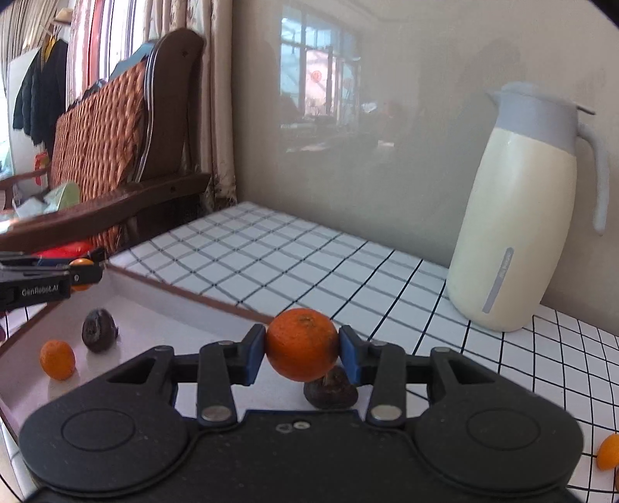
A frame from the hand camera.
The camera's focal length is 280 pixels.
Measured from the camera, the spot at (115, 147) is 526 mm away.
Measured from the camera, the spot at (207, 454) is 44 mm away.
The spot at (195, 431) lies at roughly 51 mm from the camera.
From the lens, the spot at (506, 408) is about 50 mm away.
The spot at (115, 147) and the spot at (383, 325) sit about 656 mm from each other.
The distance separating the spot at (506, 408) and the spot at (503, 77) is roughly 422 mm.
